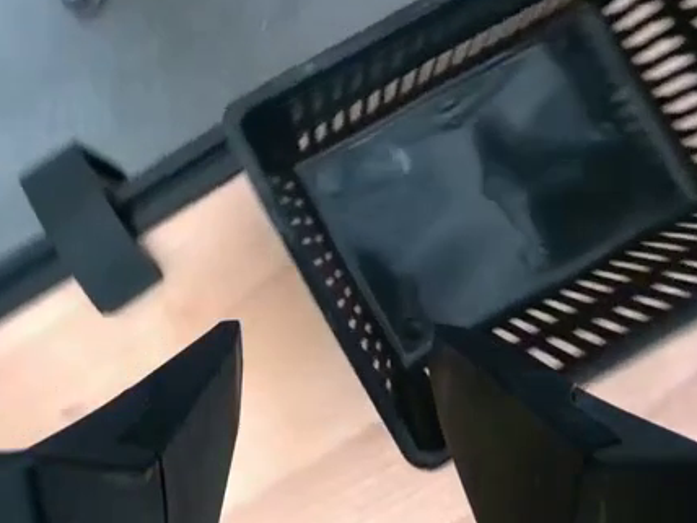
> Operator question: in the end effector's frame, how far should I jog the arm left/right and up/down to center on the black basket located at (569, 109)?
0.094 metres right and 0.035 metres up
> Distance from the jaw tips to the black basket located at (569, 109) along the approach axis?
0.111 metres
